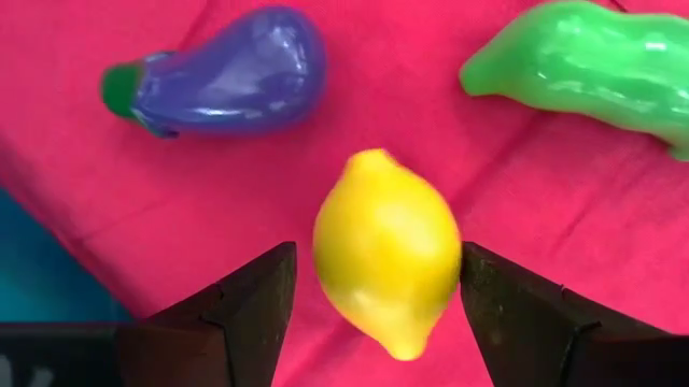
How far above or below the gripper's pointing line does the yellow lemon sit in the in-hand camera?
A: down by 2.1 cm
B: up by 2.1 cm
=> B
left or right of the jaws: the red cloth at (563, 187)
A: right
B: left
=> A
How far forward until the jaws are level with the red cloth?
=> 0.8 cm
